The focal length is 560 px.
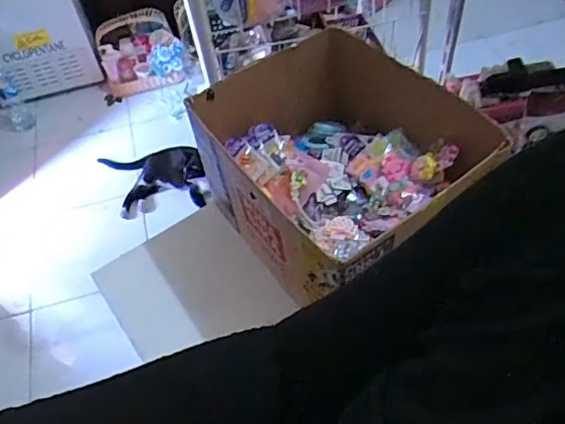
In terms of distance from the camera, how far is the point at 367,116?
1.024 metres

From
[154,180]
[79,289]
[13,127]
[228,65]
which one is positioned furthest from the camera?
[13,127]

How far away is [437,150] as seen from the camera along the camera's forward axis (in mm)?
895

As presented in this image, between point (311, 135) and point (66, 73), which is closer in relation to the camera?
point (311, 135)

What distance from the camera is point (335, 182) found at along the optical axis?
3.108 ft

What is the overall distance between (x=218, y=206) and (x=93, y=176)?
1197 mm

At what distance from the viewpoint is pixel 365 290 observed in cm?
40.3

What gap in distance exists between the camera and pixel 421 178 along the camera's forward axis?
89.1cm

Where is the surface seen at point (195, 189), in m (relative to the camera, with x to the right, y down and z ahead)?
(-0.300, -0.078, 1.936)

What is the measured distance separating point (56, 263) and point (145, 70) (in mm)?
864

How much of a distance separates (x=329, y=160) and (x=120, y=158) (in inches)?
54.59

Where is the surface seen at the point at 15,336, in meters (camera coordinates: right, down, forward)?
(-0.839, 0.390, 1.764)

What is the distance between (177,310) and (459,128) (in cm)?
53.6

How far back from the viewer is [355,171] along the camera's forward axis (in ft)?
3.098

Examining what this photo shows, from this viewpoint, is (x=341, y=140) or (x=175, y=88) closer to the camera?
(x=341, y=140)

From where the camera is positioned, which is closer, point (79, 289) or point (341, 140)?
point (341, 140)

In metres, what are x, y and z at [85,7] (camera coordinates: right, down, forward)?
(-0.761, -0.792, 2.174)

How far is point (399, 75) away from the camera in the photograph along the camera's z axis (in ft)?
2.972

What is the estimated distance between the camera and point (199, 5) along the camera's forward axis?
3.681ft

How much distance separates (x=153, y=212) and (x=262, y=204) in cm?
124.9

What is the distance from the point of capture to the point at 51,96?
7.374 feet

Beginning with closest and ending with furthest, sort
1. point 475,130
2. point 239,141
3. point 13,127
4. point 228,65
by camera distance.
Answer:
point 475,130, point 239,141, point 228,65, point 13,127

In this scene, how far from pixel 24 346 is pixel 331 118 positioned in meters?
1.294
